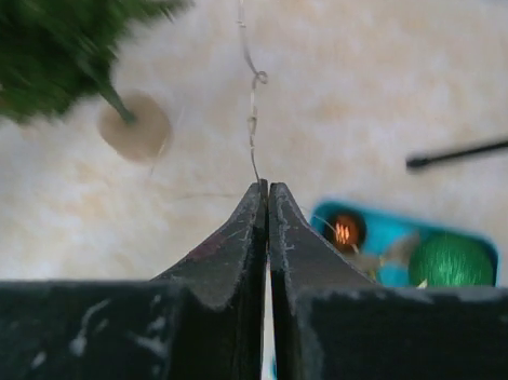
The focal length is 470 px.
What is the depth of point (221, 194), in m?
0.55
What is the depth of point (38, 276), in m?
0.53
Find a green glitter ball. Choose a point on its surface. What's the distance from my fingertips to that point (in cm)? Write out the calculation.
Where the fingertips would meet: pixel (268, 190), depth ~ 14.9 cm
Green glitter ball: pixel (451, 260), depth ~ 43.6 cm
Ahead = object depth - fingertip depth = 43.6 - 14.9 = 28.7 cm
Right of the fingertips ~ 16.3 cm
Down from the fingertips ~ 10.5 cm
Distance = sqrt(ahead**2 + right**2 + down**2) = sqrt(28.7**2 + 16.3**2 + 10.5**2) = 34.6 cm
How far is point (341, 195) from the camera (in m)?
0.54
